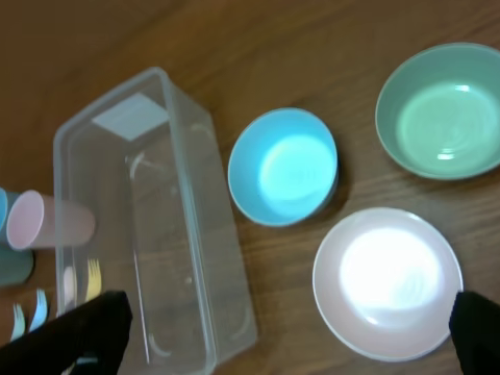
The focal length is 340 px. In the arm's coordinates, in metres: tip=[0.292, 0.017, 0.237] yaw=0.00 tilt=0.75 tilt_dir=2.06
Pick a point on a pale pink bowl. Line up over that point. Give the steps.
Pale pink bowl: pixel (386, 281)
Spot straight below the gripper: (390, 276)
Error right in the picture ≈ -0.004 m
Error up in the picture ≈ -0.004 m
Picture right, in the arm's axes = (cos(yaw), sin(yaw)) = (cos(0.00), sin(0.00)) = (1.000, 0.000)
Picture up, in the arm's axes = (-sin(yaw), cos(yaw)) = (0.000, 1.000)
Move = error right · picture right + error up · picture up = -0.004 · (1.000, 0.000) + (-0.004) · (0.000, 1.000) = (-0.004, -0.004) m
New position = tip + move = (0.292, 0.017) + (-0.004, -0.004) = (0.288, 0.013) m
Distance to move = √((-0.004)² + (-0.004)²) = 0.006 m
Already lined up (within 0.02 m)? 0.006 < 0.02, so yes
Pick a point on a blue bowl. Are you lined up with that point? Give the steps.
Blue bowl: pixel (282, 163)
Spot straight below the gripper: (390, 276)
Error right in the picture ≈ -0.113 m
Error up in the picture ≈ 0.123 m
Picture right, in the arm's axes = (cos(yaw), sin(yaw)) = (cos(0.00), sin(0.00)) = (1.000, 0.000)
Picture up, in the arm's axes = (-sin(yaw), cos(yaw)) = (0.000, 1.000)
Move = error right · picture right + error up · picture up = -0.113 · (1.000, 0.000) + 0.123 · (0.000, 1.000) = (-0.113, 0.123) m
New position = tip + move = (0.292, 0.017) + (-0.113, 0.123) = (0.179, 0.140) m
Distance to move = √((-0.113)² + 0.123²) = 0.167 m
Lined up (within 0.02 m)? 0.167 ≥ 0.02, so no
